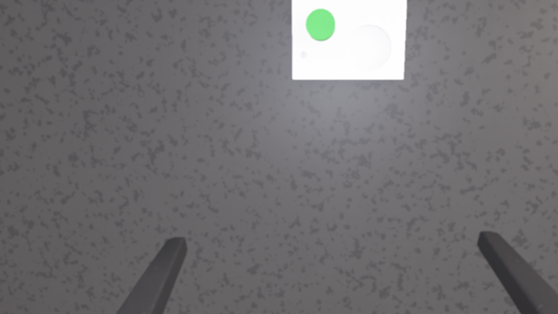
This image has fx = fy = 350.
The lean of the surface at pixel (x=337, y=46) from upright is 90 degrees.
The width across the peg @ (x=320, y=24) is 21 mm.
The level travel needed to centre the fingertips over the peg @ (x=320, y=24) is 91 mm.
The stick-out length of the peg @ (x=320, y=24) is 14 mm.
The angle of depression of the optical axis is 74 degrees.
